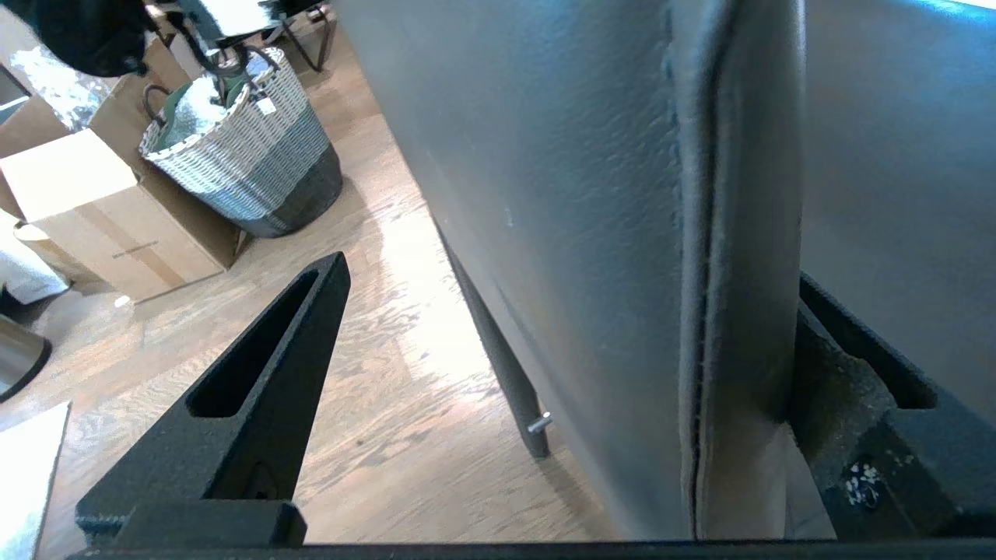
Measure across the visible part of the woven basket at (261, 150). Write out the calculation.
Real size: about 37.7 cm
Edge pixels: (193, 193), (317, 117)
Size in pixels = sqrt((317 - 193)^2 + (193 - 117)^2) = 145 px
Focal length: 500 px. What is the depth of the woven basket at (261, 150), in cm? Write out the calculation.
Depth = focal length * real size / size in pixels = 500 * 37.7 / 145 = 130.0 cm
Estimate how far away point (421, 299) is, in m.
1.10
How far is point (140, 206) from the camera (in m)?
1.20
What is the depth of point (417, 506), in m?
0.81
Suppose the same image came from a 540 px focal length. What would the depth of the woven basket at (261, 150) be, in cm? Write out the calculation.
Depth = focal length * real size / size in pixels = 540 * 37.7 / 145 = 140.4 cm
